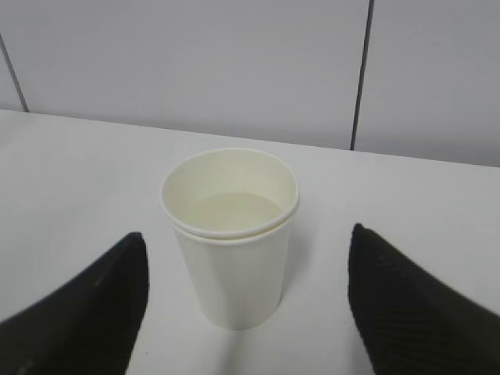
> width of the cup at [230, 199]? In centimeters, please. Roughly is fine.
6 centimeters.
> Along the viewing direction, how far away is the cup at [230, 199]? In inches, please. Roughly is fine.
10 inches.
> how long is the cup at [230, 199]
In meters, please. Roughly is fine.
0.10 meters.
